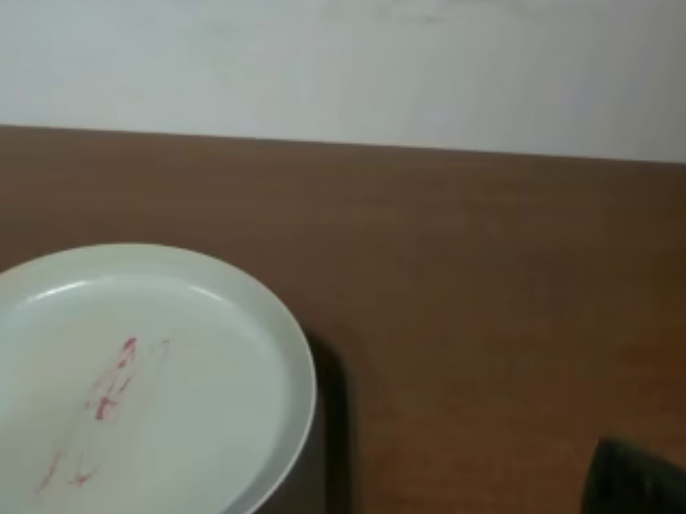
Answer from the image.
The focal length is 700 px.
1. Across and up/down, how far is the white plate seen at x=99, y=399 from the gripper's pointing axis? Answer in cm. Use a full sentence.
The in-plane displacement from the gripper axis to the white plate seen at x=99, y=399 amounts to 7.1 cm left and 14.2 cm down.
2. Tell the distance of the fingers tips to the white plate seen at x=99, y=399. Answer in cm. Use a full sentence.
The Euclidean distance from the gripper fingertips to the white plate seen at x=99, y=399 is 24.5 cm.
